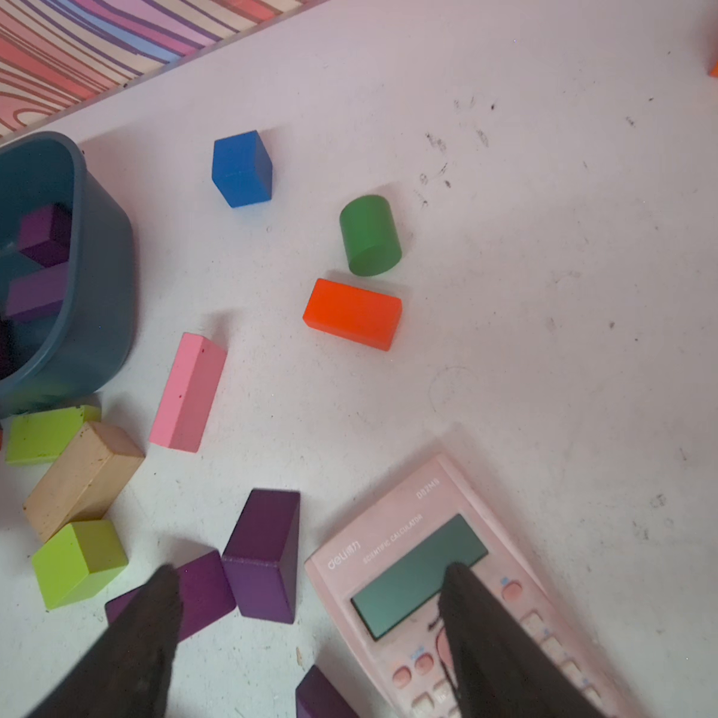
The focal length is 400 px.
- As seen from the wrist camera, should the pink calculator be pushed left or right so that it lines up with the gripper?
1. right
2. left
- 2.
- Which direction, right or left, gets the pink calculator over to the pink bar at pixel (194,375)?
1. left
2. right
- 1.
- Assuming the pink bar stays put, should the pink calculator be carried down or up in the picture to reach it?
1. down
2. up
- 2.
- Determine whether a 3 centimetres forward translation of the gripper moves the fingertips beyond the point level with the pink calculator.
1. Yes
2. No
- 2.
